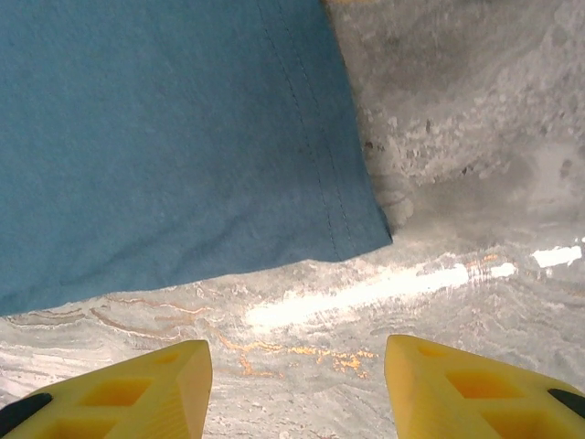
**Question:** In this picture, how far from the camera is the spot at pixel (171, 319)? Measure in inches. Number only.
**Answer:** 6.7

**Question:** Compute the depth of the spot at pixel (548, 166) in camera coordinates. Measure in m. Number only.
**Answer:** 0.103

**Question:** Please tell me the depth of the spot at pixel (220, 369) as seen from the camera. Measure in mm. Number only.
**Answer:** 172

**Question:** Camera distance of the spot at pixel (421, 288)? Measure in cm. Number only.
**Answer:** 12.7

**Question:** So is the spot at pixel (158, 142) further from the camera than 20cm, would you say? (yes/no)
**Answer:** no

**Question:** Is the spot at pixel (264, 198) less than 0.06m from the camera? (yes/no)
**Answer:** no

